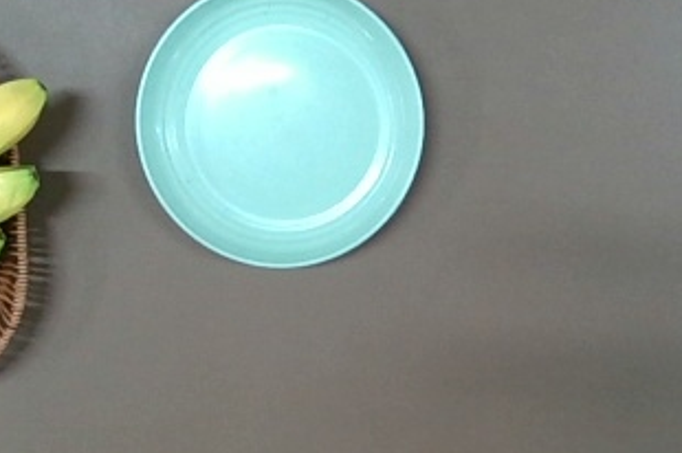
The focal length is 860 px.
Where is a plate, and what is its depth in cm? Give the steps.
Position in the image: (278, 115)
Edge pixels: (137, 123), (423, 123)
Size in pixels = 423 − 137 = 286 px
Real size ≈ 19.7 cm
Depth = focal length × real size ÷ size in pixels = 860 × 19.7 ÷ 286 = 59.2 cm
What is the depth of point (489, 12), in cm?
59.3
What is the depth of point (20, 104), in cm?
55.5
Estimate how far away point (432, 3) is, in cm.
59.3
